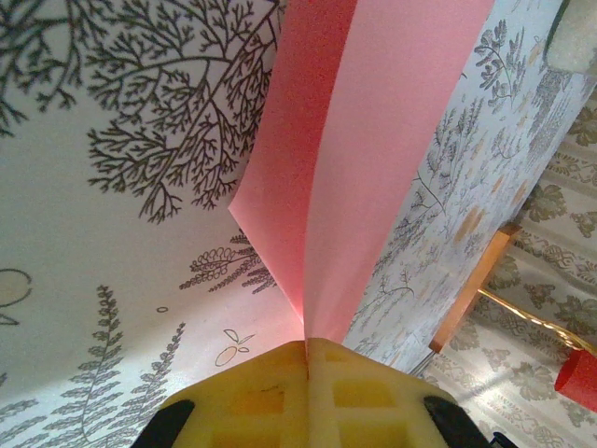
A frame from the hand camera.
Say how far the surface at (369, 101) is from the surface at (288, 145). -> 3 cm
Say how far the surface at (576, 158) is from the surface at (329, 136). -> 66 cm
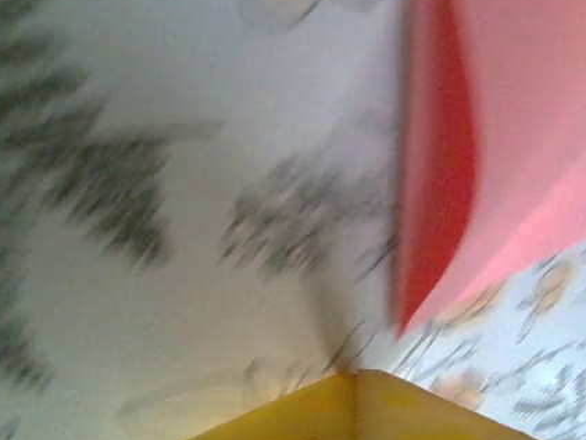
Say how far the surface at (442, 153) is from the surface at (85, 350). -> 5 cm
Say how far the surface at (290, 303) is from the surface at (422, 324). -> 3 cm
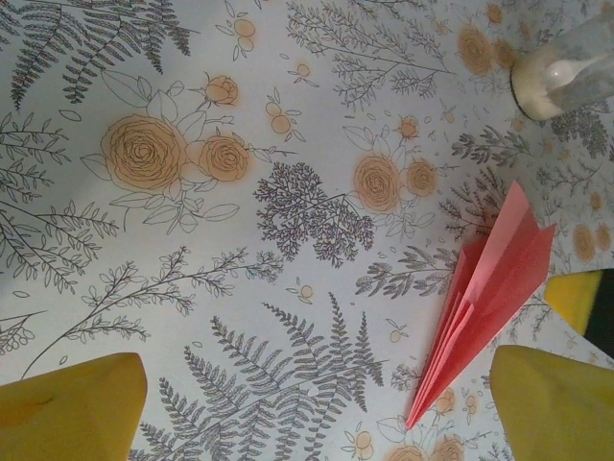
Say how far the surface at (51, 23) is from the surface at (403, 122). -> 22 cm
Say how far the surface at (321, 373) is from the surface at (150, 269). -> 11 cm
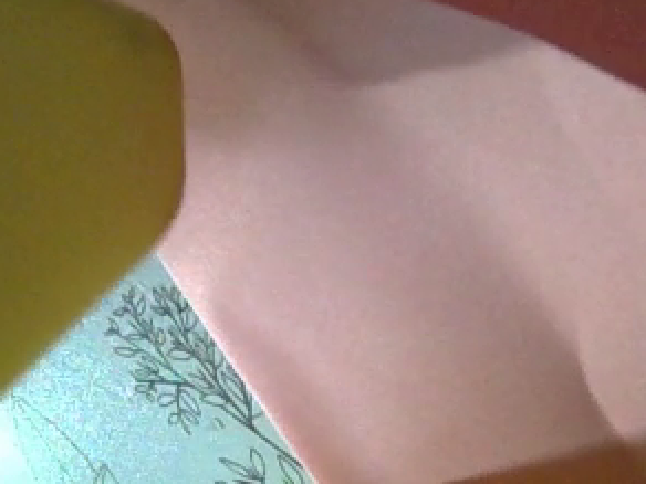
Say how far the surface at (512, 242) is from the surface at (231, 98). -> 3 cm
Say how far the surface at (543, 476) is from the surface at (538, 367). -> 1 cm
